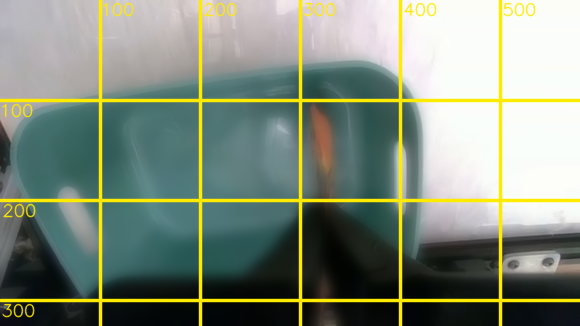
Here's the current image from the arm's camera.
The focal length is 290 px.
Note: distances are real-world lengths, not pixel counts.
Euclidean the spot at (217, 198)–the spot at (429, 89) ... 18.6 centimeters
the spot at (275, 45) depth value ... 20.3 centimeters
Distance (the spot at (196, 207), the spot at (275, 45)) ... 14.4 centimeters
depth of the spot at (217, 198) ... 24.4 centimeters
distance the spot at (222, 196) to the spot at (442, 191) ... 18.7 centimeters
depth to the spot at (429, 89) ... 21.7 centimeters
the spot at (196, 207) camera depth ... 24.6 centimeters
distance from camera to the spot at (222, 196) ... 24.3 centimeters
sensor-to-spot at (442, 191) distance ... 25.2 centimeters
